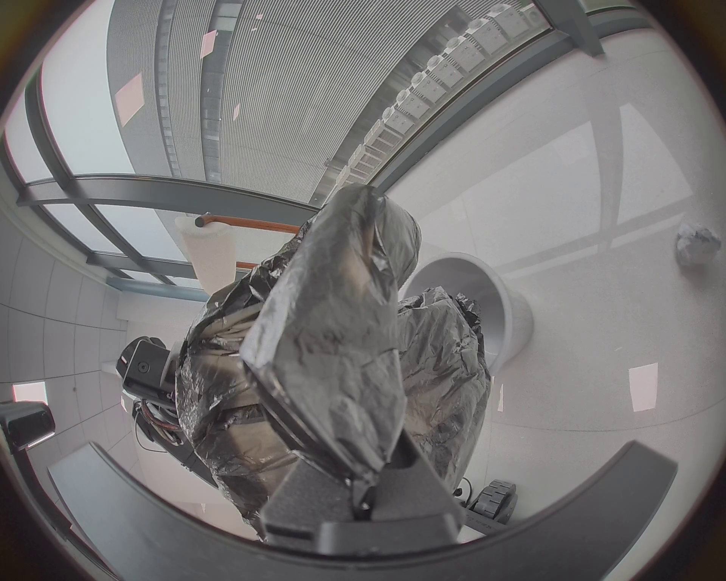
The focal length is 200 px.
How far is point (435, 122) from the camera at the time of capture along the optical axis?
0.544 metres

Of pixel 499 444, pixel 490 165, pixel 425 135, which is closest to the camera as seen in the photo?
pixel 499 444

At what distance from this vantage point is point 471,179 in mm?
493

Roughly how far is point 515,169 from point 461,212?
19.7cm

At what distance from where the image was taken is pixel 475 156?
1.569ft

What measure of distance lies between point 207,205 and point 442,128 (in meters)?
1.123

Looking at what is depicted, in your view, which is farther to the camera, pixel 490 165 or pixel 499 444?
pixel 490 165

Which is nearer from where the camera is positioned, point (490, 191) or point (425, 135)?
point (490, 191)

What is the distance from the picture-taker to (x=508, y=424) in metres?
0.327

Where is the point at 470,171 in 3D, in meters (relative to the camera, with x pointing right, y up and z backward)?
(0.328, 0.359, -0.494)

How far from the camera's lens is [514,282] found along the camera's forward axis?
14.99 inches

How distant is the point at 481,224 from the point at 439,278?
254mm

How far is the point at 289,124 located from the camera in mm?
626

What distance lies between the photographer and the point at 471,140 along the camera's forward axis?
1.595ft

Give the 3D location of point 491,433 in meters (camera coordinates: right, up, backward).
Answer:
(0.308, -0.338, -0.352)

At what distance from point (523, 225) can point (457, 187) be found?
25.6cm

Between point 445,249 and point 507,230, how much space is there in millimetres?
195

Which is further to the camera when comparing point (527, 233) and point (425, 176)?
point (425, 176)

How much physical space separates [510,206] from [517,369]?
38.3 centimetres

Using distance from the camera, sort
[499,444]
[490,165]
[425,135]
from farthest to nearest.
[425,135] → [490,165] → [499,444]

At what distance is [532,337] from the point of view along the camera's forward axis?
32.9 centimetres

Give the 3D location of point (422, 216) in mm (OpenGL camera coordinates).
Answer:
(217, 264, -663)

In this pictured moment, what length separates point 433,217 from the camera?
0.620 metres
